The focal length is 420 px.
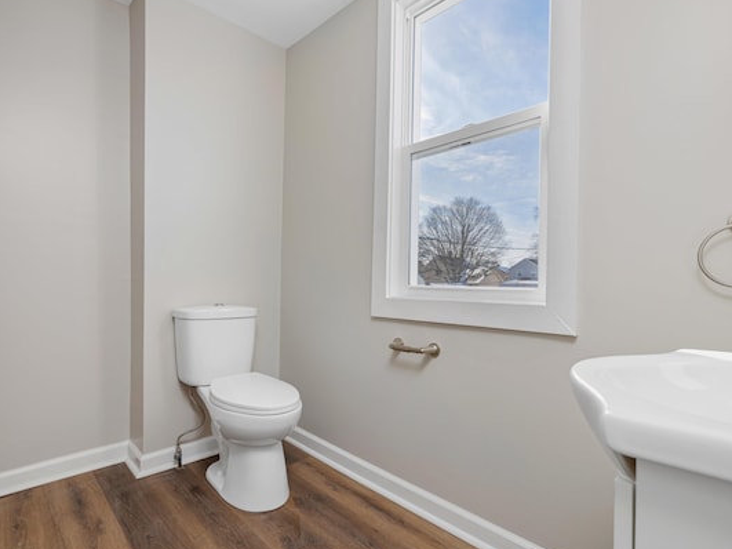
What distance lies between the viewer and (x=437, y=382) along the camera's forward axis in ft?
5.35

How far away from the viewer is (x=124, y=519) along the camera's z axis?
1605 mm

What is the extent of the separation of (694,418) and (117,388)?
7.70 ft

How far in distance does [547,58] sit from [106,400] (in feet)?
7.94

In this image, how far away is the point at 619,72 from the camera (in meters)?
1.17

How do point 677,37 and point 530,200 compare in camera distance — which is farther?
point 530,200

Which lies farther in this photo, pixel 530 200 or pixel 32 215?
pixel 32 215

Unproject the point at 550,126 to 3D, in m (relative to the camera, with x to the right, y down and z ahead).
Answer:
(0.59, -0.47, 1.33)

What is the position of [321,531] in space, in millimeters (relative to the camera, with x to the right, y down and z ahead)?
(-164, 960, 1554)

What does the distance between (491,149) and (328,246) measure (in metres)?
0.94

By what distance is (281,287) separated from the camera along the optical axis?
2473 mm

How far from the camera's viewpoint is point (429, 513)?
1.63m

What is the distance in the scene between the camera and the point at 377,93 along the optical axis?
1.90 meters

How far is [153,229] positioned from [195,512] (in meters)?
1.25

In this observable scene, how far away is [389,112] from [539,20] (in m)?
0.66

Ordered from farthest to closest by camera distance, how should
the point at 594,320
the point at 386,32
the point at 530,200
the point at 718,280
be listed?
the point at 386,32 → the point at 530,200 → the point at 594,320 → the point at 718,280

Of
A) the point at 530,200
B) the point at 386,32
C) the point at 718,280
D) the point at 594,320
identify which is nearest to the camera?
the point at 718,280

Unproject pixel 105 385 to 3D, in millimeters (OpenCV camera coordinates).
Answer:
(-1278, 545, 2063)

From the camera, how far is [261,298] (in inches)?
94.8

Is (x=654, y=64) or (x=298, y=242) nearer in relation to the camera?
(x=654, y=64)

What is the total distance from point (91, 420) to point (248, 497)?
929mm

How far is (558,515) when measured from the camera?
4.20 feet

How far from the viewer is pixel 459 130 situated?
5.43 feet
